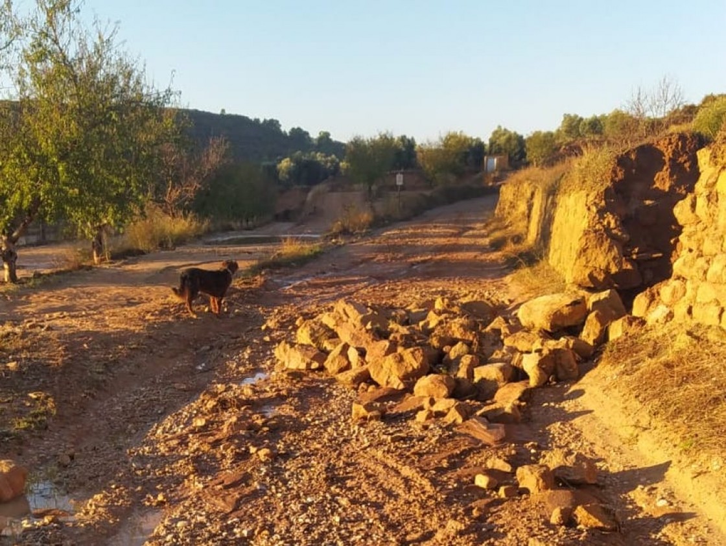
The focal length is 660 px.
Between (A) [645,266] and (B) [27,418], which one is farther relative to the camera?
(A) [645,266]

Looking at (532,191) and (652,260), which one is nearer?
(652,260)

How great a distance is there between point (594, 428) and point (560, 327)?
2.58m

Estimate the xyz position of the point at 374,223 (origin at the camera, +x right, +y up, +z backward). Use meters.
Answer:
(0.63, 2.62, -34.81)

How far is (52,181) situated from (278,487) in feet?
40.1

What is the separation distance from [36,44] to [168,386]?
11711mm

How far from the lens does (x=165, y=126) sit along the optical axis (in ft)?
73.2

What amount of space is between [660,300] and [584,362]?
113cm

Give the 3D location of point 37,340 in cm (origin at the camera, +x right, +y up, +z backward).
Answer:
(-482, -99, -973)

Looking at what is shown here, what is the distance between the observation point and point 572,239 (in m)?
11.0

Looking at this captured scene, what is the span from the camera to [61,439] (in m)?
6.80

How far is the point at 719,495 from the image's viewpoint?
15.0ft

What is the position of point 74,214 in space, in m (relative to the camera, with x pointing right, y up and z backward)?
(-6.98, 1.40, -15.93)

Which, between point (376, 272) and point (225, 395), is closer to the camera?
point (225, 395)

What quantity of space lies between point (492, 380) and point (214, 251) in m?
18.9

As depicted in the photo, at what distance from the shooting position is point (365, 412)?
6984 mm

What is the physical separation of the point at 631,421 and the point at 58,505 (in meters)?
4.97

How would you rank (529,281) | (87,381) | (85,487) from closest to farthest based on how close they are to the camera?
(85,487) → (87,381) → (529,281)

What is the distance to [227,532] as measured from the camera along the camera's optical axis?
477 centimetres

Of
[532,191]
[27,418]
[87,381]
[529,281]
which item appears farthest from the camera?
[532,191]

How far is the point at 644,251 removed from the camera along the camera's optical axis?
10047mm

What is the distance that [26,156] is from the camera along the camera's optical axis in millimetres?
14820

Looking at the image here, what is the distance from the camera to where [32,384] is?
803cm
